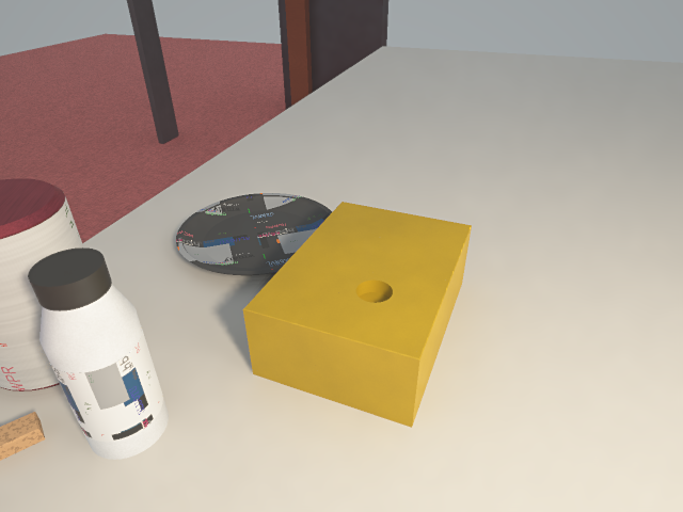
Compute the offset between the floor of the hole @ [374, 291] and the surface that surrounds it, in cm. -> 1 cm
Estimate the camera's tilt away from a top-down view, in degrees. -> 57 degrees
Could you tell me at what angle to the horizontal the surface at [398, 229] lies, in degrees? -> 0 degrees
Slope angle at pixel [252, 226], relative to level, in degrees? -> 0 degrees
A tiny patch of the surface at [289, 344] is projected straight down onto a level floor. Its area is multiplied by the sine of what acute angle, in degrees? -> 0 degrees
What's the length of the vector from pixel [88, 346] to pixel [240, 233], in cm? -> 24 cm
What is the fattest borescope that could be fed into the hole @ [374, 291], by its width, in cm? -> 2 cm
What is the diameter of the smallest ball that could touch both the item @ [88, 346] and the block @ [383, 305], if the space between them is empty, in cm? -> 5 cm
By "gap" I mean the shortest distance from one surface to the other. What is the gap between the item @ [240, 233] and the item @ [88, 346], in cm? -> 11 cm
